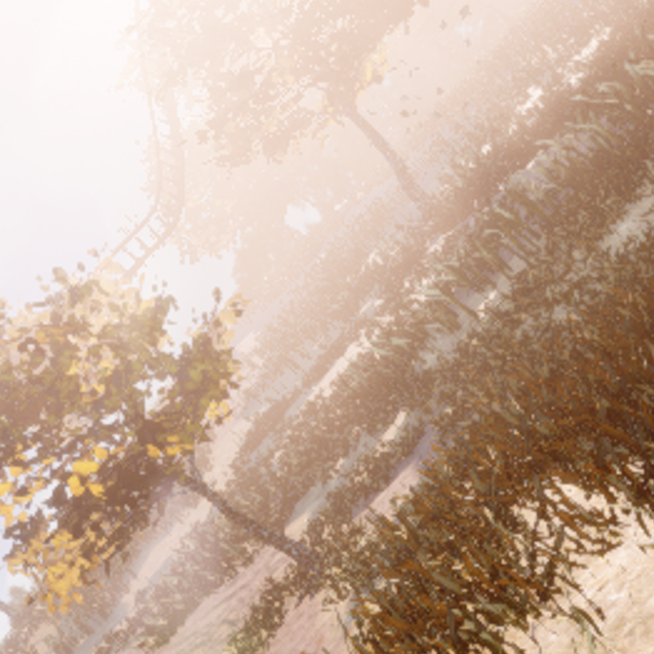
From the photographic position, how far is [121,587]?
30.0 metres

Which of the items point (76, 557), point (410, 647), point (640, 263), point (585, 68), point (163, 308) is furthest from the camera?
point (585, 68)

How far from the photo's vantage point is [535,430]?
683 cm

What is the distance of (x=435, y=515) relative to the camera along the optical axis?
7446 millimetres

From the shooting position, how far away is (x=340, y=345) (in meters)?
30.7

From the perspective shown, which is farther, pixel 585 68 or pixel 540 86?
pixel 540 86

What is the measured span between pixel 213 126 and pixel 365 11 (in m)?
6.24

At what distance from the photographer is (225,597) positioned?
56.3 feet

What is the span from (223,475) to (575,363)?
25841 mm

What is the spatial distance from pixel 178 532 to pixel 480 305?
18724mm

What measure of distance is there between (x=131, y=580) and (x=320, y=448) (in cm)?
1495

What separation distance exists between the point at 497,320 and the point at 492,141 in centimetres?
2368

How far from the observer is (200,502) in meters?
31.8

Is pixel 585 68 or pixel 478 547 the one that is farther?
pixel 585 68

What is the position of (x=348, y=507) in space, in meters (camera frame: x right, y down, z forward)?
(0.30, 3.31, 14.63)

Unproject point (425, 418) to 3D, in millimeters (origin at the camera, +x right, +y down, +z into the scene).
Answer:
(1508, 1562, 13816)

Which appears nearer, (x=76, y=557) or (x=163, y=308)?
(x=76, y=557)

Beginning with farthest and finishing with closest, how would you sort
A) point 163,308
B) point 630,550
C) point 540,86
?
point 540,86, point 163,308, point 630,550

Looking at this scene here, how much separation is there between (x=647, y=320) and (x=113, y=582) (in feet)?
93.6

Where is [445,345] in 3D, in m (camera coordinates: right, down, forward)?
(2.22, 0.46, 17.13)

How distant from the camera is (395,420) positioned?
16.2 meters

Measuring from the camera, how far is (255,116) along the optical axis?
3132cm

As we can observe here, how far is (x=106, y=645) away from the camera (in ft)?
87.1
